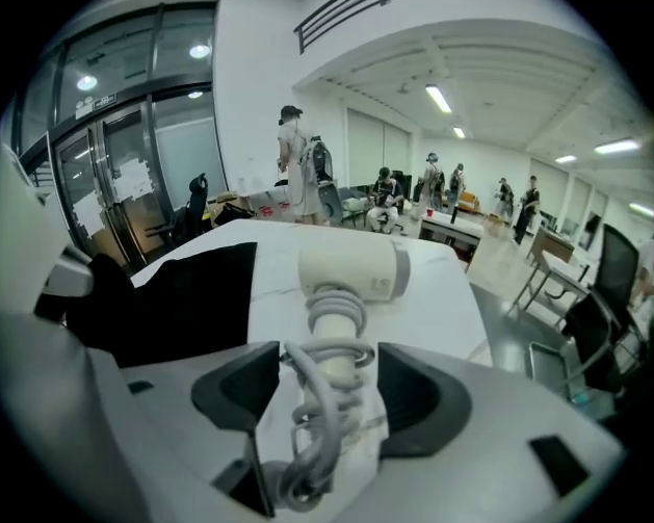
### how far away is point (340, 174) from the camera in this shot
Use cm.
The camera is 301.3 cm from point (340, 174).

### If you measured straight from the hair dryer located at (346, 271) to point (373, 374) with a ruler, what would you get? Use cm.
Roughly 10.1 cm in a straight line.

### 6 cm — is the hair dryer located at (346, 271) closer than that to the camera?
No

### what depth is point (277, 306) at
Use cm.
18.8 cm, roughly.

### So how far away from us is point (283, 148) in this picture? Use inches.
Looks like 52.3 in.

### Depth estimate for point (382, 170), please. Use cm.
About 241.4 cm from the camera.

